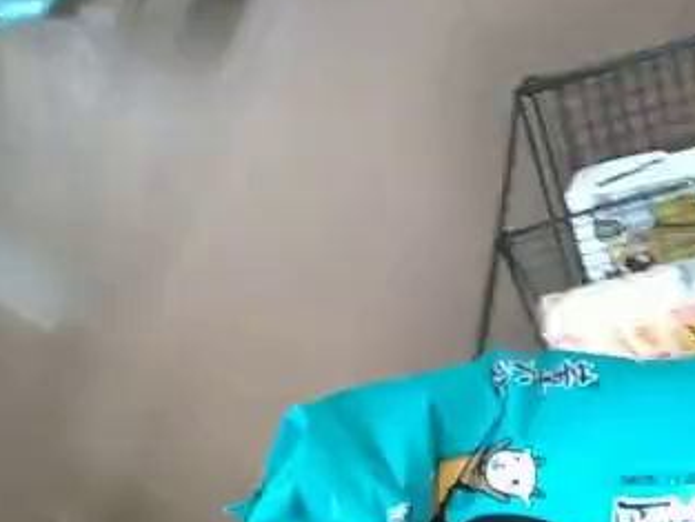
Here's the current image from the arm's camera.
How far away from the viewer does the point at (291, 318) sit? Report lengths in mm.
685 millimeters

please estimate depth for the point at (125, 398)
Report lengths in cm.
76.1 centimeters

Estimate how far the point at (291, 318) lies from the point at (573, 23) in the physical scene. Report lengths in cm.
30.8 centimeters

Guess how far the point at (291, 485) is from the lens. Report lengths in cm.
14.6 centimeters

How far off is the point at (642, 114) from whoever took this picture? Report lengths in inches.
21.6 inches

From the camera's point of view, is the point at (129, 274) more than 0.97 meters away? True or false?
False

